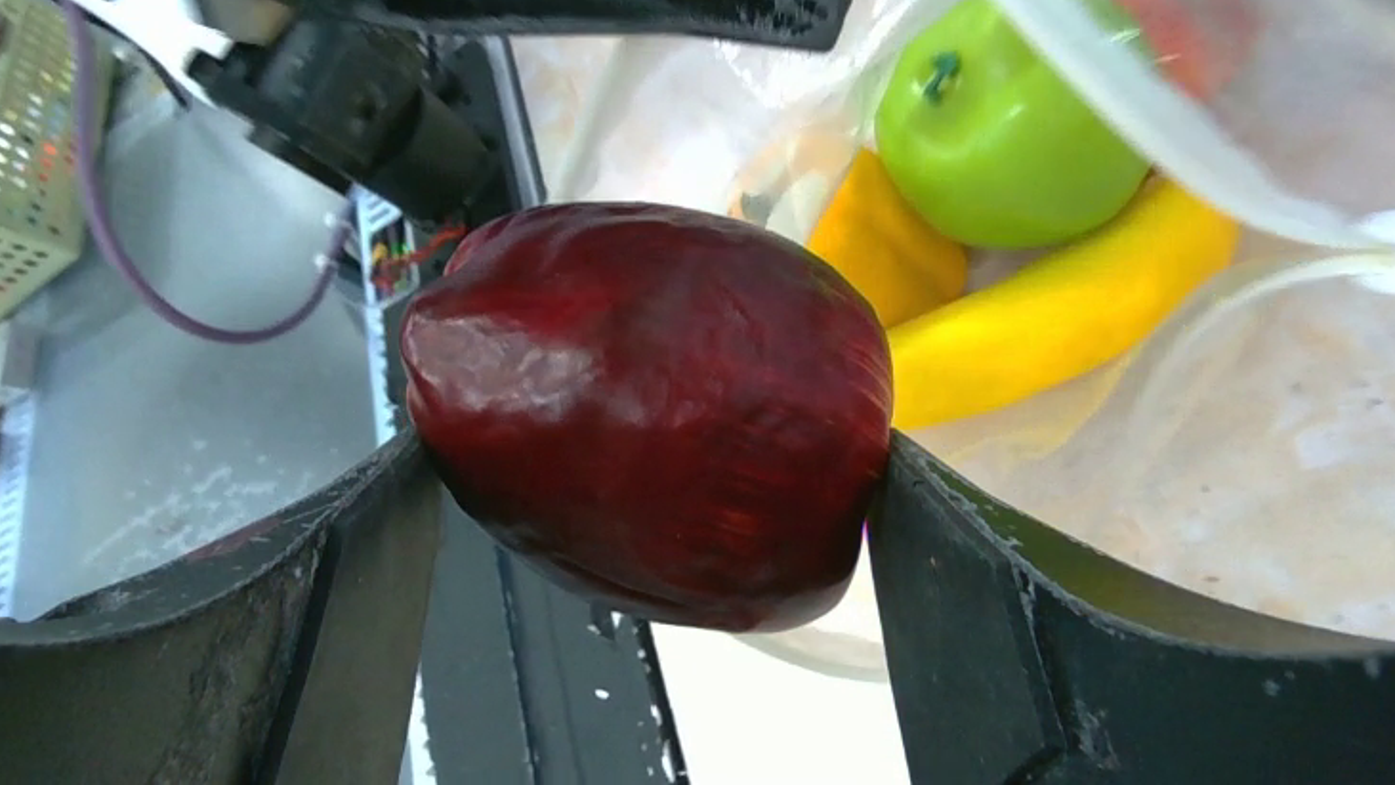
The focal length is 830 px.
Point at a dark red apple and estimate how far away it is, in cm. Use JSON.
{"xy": [645, 407], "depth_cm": 11.1}
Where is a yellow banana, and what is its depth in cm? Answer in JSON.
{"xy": [1060, 304], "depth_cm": 23.6}
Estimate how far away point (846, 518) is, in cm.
12.3
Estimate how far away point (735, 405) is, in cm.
11.3
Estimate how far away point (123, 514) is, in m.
0.537
